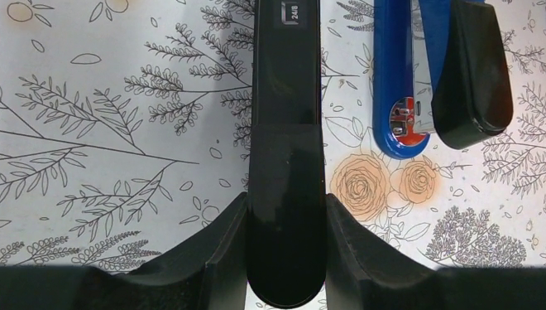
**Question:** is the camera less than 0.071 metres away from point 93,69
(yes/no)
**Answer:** No.

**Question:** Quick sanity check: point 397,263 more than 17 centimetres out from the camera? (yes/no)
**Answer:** No.

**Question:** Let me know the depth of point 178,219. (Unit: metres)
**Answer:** 0.170 metres.

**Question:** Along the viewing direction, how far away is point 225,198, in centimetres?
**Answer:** 17.6 centimetres.

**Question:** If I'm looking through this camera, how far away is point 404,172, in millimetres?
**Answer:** 209 millimetres.

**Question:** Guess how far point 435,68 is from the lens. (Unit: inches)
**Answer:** 6.4 inches.

